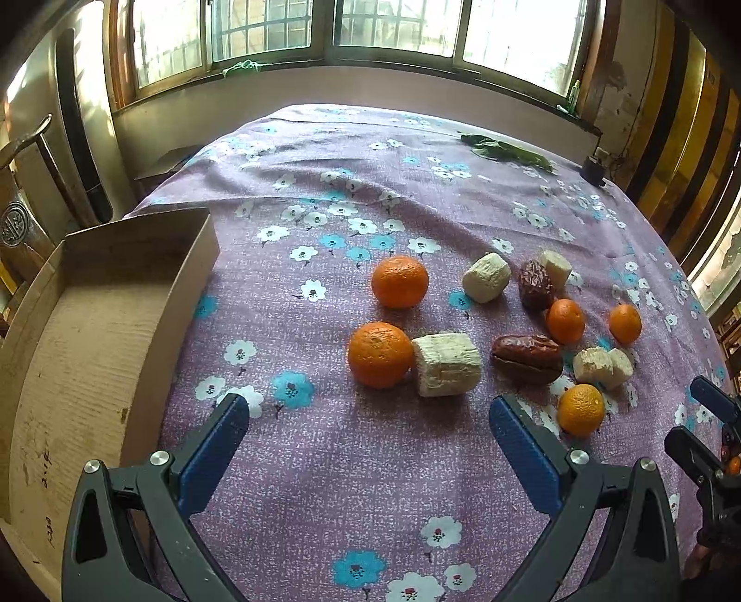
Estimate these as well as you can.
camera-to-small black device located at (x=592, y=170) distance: 441 millimeters
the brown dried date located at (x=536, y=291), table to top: 23 millimeters
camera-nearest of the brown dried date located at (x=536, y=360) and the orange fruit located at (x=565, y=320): the brown dried date
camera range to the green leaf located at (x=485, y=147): 417 millimeters
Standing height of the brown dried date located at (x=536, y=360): 25 millimeters
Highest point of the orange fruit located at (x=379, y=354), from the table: 26 millimeters
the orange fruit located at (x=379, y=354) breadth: 34 millimeters
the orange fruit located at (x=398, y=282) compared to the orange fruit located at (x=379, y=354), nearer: the orange fruit located at (x=379, y=354)
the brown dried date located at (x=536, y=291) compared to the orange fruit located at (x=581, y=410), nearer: the orange fruit
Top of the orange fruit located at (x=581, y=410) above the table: 26 millimeters
